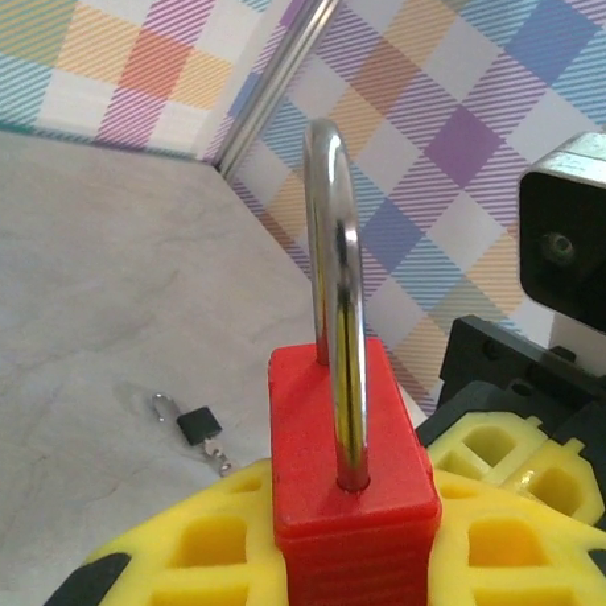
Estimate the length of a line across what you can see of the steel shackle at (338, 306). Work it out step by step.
Actual size ≈ 4.5 cm
Edges: (324, 118), (353, 490)
Apparent size = √((353 - 324)² + (490 - 118)²) = 373 px
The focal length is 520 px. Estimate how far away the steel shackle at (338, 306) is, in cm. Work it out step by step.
Depth = focal length × actual size / apparent size = 520 × 4.5 / 373 = 6.3 cm
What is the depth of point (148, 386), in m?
0.475
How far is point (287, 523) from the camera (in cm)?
6.1
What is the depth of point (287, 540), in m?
0.061
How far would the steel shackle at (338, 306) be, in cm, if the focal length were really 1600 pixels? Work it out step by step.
Depth = focal length × actual size / apparent size = 1600 × 4.5 / 373 = 19.3 cm
